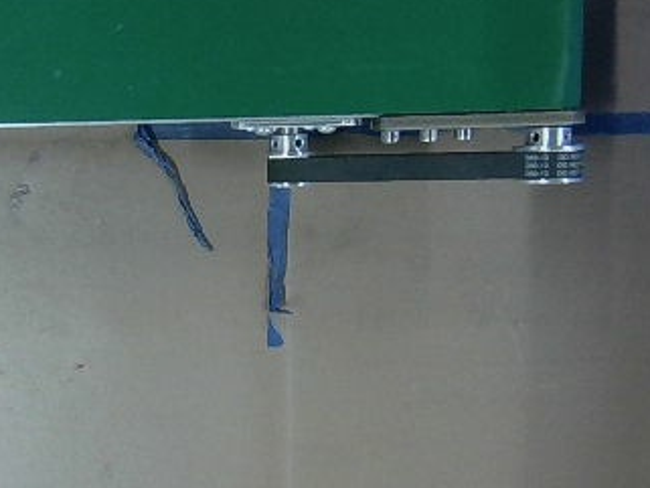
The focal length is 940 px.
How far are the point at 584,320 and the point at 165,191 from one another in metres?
0.208

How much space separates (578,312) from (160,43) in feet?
0.770

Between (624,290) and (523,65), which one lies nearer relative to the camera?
(523,65)

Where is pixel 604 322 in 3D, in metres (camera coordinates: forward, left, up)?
(0.460, -0.133, -0.038)

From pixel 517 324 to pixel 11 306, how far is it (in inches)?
9.43

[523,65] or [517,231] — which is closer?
[523,65]

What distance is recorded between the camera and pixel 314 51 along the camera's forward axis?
36.4 centimetres

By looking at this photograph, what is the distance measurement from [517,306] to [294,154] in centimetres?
13.9

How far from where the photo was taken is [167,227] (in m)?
0.433

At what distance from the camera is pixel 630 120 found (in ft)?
1.474

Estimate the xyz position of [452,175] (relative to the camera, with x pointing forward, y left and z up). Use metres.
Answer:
(0.386, -0.051, 0.027)

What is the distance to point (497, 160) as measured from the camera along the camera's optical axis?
38.0 centimetres

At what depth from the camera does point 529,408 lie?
46.1 cm

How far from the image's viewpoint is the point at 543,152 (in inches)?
14.74

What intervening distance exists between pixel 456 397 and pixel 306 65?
0.184m

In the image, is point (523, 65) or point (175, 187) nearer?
point (523, 65)

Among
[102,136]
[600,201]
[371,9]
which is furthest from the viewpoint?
[600,201]

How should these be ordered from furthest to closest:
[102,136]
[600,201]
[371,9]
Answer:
[600,201] > [102,136] > [371,9]

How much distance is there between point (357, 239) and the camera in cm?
44.3

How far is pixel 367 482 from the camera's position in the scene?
1.502ft

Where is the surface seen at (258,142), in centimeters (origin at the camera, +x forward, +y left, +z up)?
(43.3, 3.1, 4.6)

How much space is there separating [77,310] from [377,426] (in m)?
0.154

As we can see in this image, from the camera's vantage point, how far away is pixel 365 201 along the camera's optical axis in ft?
1.447
